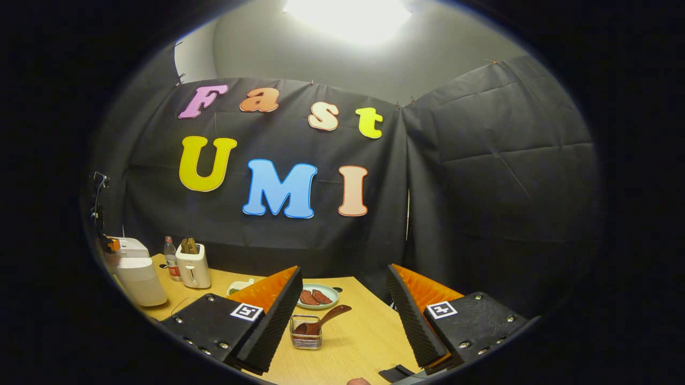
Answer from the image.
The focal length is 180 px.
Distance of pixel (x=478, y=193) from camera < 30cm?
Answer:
No.
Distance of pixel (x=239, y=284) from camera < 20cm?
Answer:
No.
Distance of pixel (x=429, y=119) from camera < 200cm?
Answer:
Yes.
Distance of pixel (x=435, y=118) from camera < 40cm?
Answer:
No.
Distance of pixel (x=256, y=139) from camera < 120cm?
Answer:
Yes.
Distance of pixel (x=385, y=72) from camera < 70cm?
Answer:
No.
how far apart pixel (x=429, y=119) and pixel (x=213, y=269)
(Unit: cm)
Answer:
Approximately 160.7cm.
